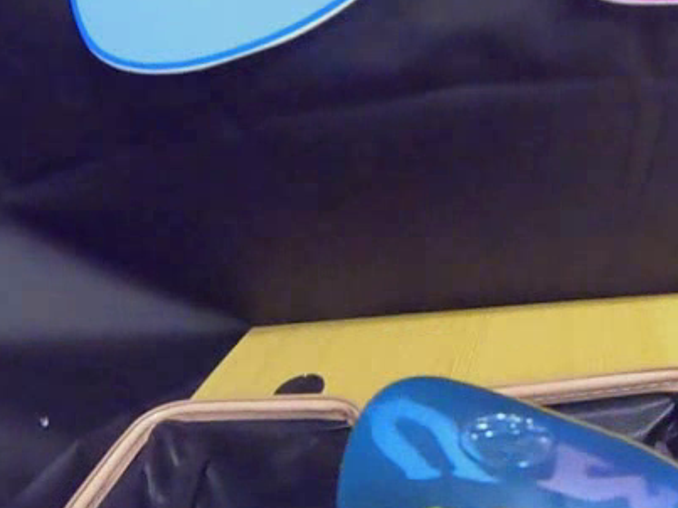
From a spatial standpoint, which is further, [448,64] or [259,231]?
[259,231]

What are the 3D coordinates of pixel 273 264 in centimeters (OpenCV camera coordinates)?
(-7.0, 1.1, 57.0)

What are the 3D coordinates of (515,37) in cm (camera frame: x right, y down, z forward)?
(11.2, -18.2, 35.0)

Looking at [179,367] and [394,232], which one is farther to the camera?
[179,367]

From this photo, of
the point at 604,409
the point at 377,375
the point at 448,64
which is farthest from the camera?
the point at 377,375

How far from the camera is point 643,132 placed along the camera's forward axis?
36.2cm

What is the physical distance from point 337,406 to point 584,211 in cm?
27.4

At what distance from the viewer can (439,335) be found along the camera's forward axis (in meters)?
0.532

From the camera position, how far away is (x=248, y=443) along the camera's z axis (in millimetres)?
390

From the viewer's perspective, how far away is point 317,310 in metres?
0.607

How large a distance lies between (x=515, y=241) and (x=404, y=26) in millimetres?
237

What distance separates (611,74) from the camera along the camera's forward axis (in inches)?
13.51

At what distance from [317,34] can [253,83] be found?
70 mm

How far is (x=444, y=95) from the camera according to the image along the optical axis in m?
0.394

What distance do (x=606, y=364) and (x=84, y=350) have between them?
0.613 meters

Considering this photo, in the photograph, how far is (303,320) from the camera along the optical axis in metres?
0.626

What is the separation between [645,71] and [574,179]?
0.119m

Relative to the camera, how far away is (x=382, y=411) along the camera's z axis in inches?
3.43

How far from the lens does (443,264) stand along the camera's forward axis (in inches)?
20.08

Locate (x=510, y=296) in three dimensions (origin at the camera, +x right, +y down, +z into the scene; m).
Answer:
(0.170, 0.048, 0.513)

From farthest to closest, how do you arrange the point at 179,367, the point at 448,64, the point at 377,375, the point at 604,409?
the point at 179,367
the point at 377,375
the point at 448,64
the point at 604,409

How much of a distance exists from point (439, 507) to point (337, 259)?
1.564 ft

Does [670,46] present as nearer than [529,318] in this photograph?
Yes
